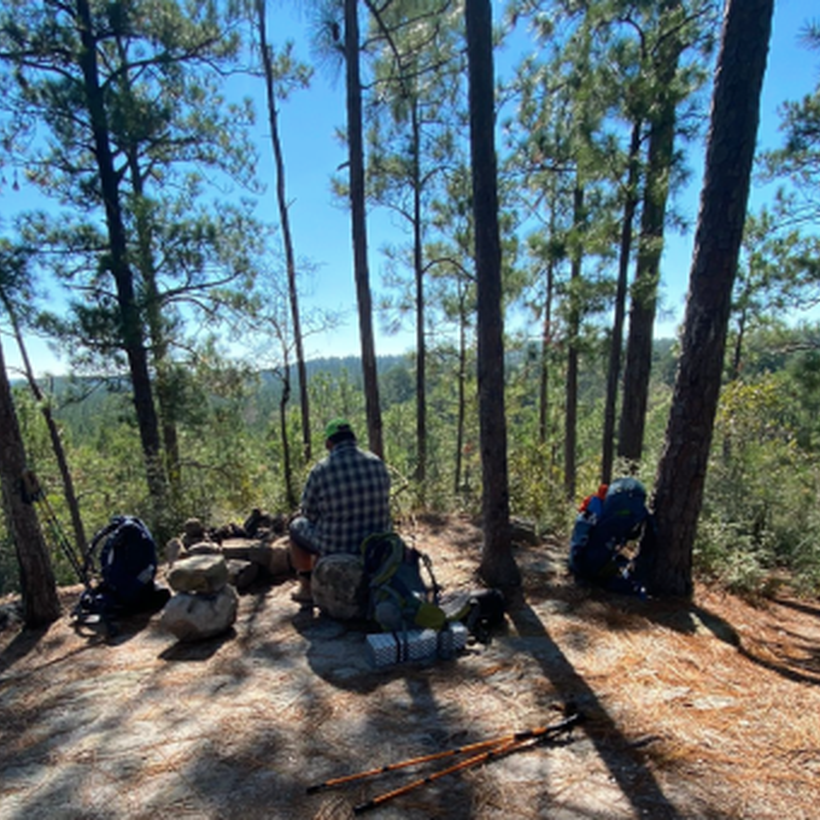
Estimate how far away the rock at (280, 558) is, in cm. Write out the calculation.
Edge pixels: (276, 541), (281, 577)
Physical size ≈ 38.4 cm
Size in pixels = √((281 − 276)² + (577 − 541)²) = 36 px
Focal length ≈ 480 px
Depth = focal length × physical size ÷ size in pixels = 480 × 38.4 ÷ 36 = 512.0 cm
